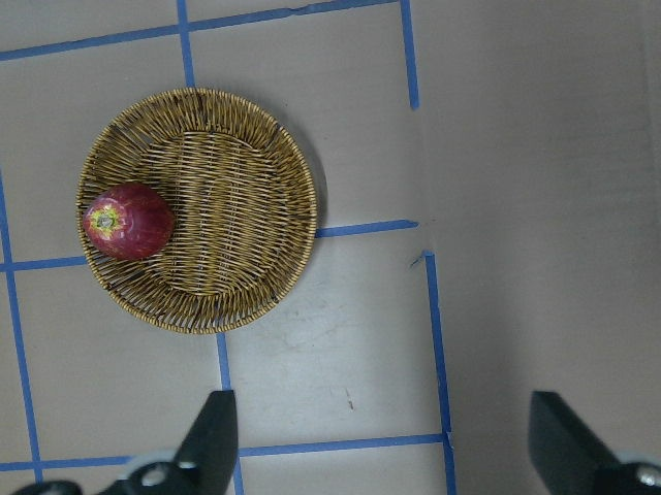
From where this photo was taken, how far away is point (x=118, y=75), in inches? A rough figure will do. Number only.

21

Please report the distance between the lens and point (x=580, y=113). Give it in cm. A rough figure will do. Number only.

50

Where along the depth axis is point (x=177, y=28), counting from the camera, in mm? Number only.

522

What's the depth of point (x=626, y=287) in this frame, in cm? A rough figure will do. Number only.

50

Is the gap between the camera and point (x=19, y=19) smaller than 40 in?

yes

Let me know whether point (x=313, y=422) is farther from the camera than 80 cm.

no

